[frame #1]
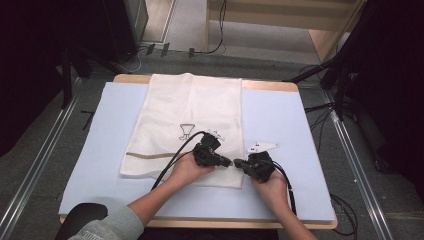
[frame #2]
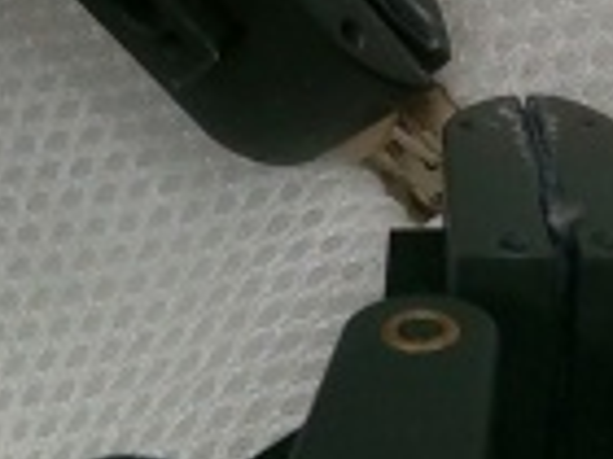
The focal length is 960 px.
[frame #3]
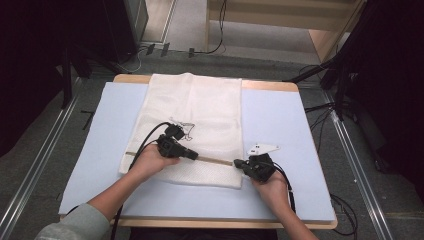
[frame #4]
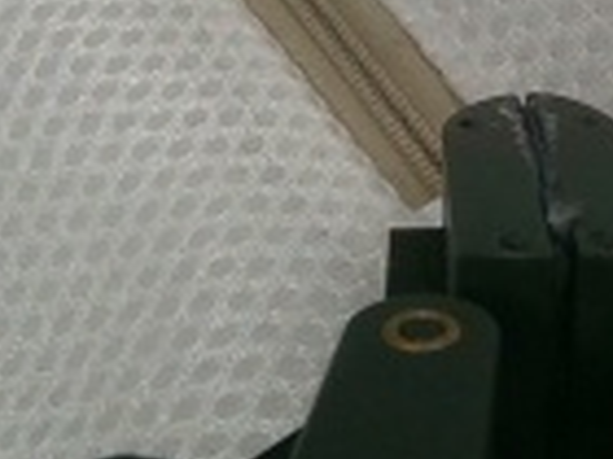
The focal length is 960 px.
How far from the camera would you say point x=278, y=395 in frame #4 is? 0.094m
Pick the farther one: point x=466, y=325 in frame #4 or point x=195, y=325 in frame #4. Point x=195, y=325 in frame #4
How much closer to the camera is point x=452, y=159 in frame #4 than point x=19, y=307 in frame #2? 0.025m
